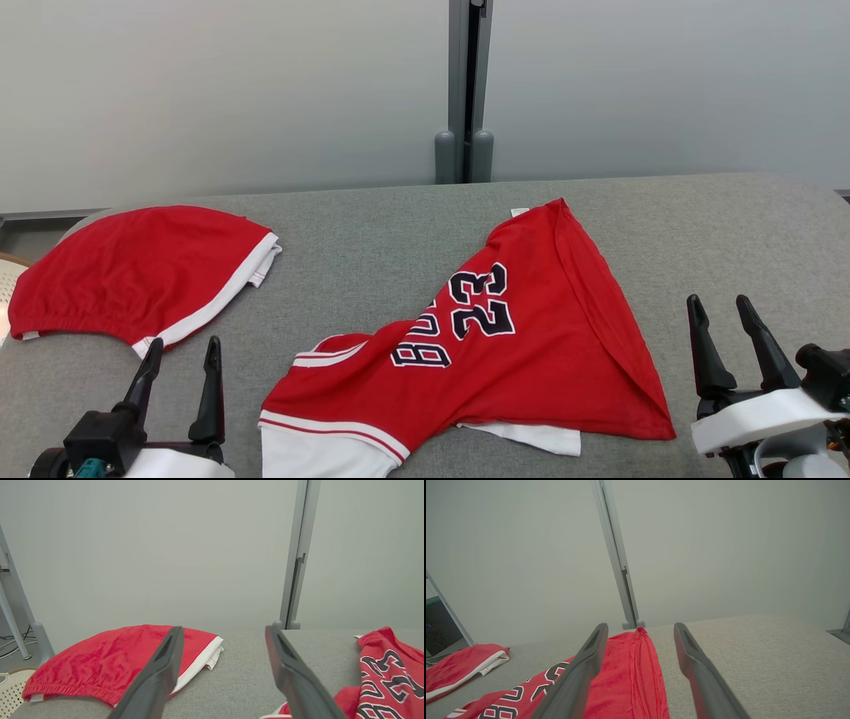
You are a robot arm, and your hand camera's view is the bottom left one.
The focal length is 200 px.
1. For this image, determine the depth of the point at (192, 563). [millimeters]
Close to 721mm.
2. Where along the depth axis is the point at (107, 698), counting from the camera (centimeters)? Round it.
Maybe 26cm.
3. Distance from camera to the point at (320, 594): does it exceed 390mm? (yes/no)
Yes
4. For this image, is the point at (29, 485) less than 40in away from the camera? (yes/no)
Yes
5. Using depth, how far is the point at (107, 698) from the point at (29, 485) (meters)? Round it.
Around 0.72m, point to point.
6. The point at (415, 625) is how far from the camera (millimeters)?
I'd say 763mm.
